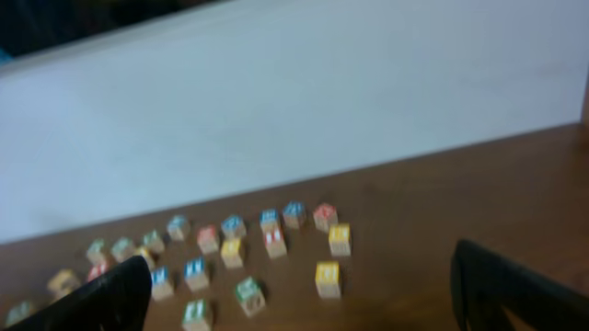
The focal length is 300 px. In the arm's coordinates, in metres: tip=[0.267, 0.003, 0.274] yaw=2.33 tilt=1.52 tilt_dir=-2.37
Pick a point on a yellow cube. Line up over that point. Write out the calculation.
Yellow cube: pixel (340, 245)
Spot straight below the gripper: below the image
Error right in the image ≈ 0.016 m
Error up in the image ≈ 0.276 m
Image right, in the arm's axes = (cos(yaw), sin(yaw)) = (cos(2.33), sin(2.33)) = (-0.688, 0.725)
Image up, in the arm's axes = (-sin(yaw), cos(yaw)) = (-0.725, -0.688)
Move = error right · image right + error up · image up = 0.016 · (-0.688, 0.725) + 0.276 · (-0.725, -0.688) = (-0.211, -0.178) m
Goal = tip + move = (0.267, 0.003) + (-0.211, -0.178) = (0.056, -0.175) m
Distance to move = √((-0.211)² + (-0.178)²) = 0.276 m
Lined up to begin with (within 0.02 m)? 0.276 ≥ 0.02, so no
